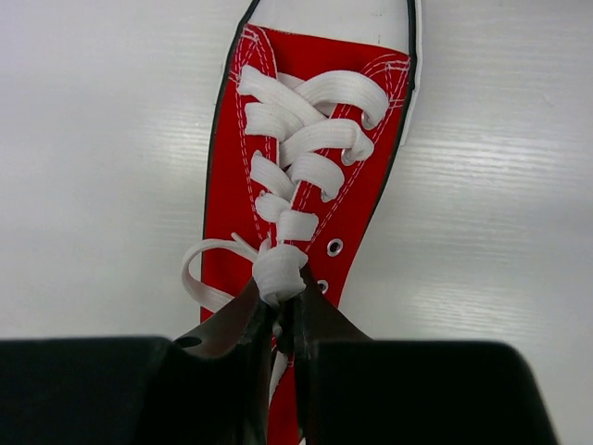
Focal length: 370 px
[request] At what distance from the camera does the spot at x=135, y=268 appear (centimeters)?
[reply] 23.7 centimeters
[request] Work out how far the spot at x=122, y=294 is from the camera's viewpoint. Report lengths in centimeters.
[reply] 24.1 centimeters
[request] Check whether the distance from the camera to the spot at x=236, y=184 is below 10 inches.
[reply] Yes
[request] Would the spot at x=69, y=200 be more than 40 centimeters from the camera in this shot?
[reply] No
